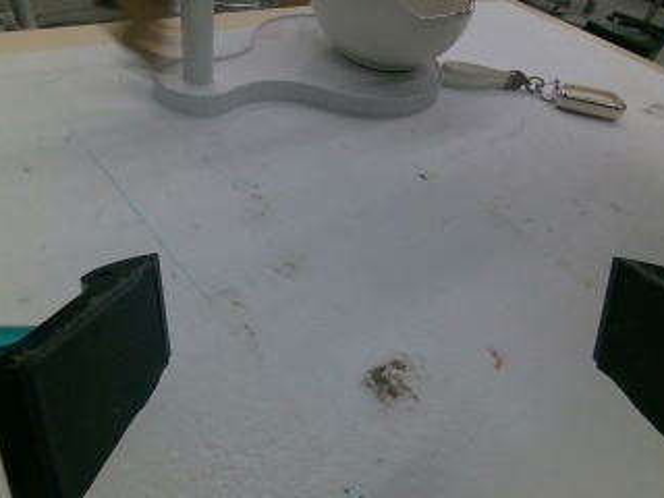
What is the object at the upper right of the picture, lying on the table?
It is a short pale strap linked to a shiny metal piece, like a keychain.
Which is the far one, the spot at pixel <328, 218> or the pale strap near <561, 92>?
The pale strap near <561, 92>
How much depth separates the spot at pixel <432, 212> from the spot at pixel <322, 117> in meters?
0.056m
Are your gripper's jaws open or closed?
Open
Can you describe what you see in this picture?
Two dark gripper jaws are spread over a stained white surface, with a white rounded object and a grey wavy-edged base at the back beside a strap with a metal clasp.
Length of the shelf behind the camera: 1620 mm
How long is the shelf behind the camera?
1620 mm
